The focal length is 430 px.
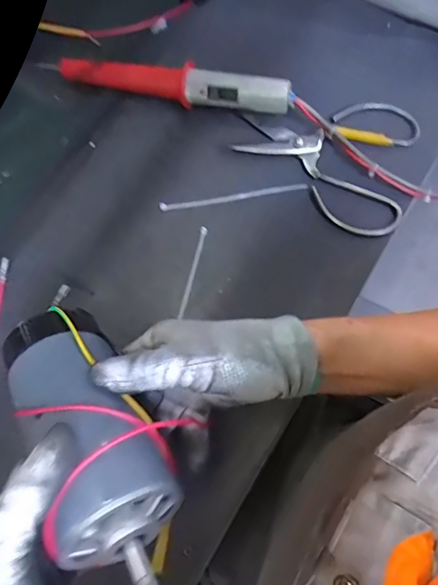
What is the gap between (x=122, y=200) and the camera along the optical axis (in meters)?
0.45

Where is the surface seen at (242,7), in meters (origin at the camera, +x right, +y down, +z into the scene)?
(0.028, -0.336, 0.513)

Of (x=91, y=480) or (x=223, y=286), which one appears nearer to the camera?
(x=91, y=480)

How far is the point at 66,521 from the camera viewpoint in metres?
0.23

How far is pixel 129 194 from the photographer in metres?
0.45

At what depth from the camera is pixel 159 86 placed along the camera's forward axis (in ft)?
1.48

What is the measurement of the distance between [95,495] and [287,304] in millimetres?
233

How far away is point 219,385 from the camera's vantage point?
0.874 feet

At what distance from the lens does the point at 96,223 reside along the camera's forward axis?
1.452 feet

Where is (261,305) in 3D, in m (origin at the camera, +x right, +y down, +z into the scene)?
(0.040, 0.012, 0.406)

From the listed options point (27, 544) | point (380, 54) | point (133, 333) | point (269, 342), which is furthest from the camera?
point (380, 54)

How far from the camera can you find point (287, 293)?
40.9 centimetres

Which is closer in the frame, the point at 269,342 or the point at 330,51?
the point at 269,342

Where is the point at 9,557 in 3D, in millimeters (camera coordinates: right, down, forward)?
(-98, 124, 203)

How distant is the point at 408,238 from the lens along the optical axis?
1204 millimetres

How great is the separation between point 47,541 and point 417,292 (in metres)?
1.25

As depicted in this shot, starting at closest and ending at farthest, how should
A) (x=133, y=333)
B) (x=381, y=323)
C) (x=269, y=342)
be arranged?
(x=269, y=342) → (x=381, y=323) → (x=133, y=333)

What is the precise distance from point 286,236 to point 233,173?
0.09 m

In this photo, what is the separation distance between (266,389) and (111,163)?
299 millimetres

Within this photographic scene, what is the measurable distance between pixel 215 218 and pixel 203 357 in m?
0.20

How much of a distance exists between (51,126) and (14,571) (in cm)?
42.3

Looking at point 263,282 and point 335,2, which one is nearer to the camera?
point 263,282

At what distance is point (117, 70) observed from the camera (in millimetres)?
459
